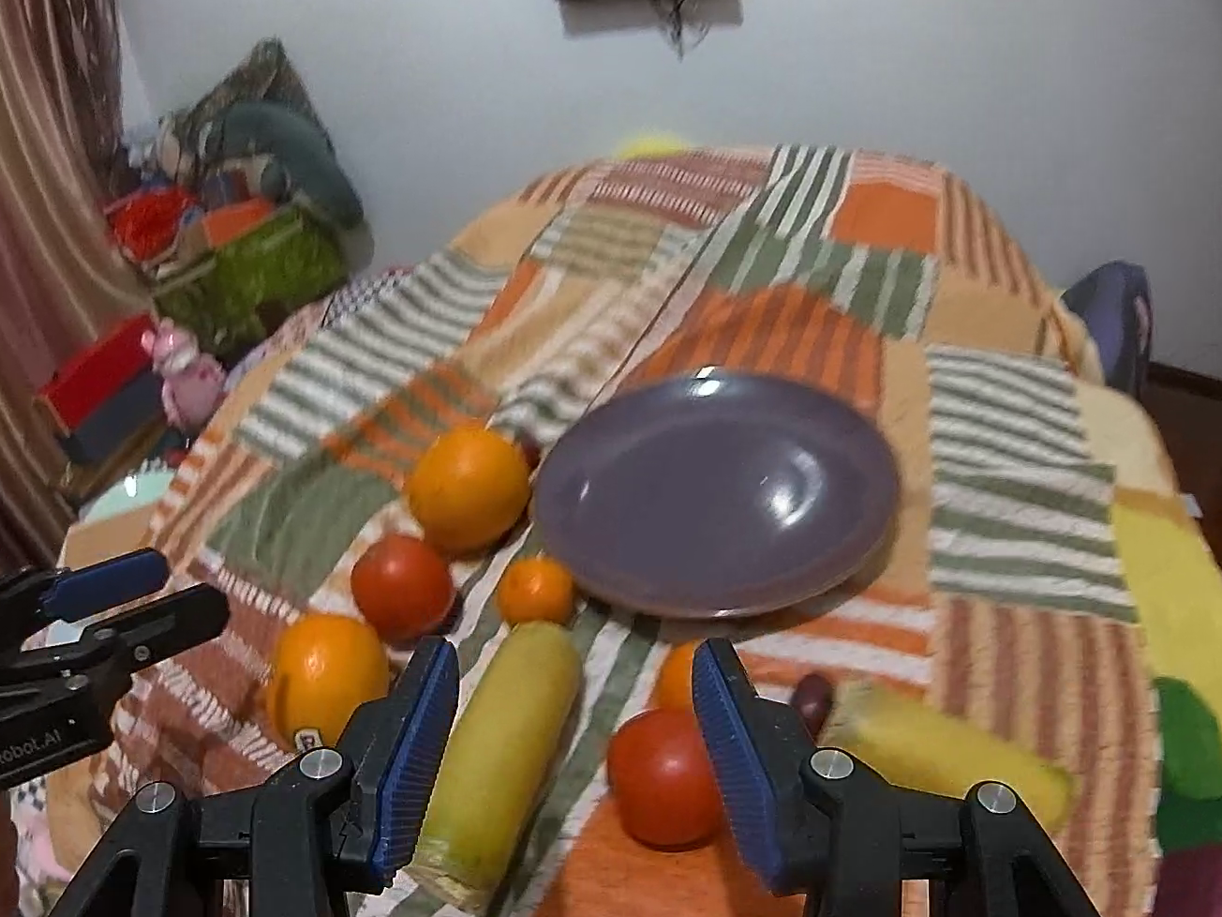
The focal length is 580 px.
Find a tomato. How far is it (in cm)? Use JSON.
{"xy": [400, 585], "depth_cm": 25.1}
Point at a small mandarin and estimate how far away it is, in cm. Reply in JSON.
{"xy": [535, 589], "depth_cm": 24.4}
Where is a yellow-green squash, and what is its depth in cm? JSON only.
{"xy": [499, 749], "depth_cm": 18.1}
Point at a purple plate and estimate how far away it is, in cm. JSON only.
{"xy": [719, 491], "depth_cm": 29.8}
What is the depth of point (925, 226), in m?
0.487
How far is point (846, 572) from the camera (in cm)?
22.4
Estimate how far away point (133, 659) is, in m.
0.129
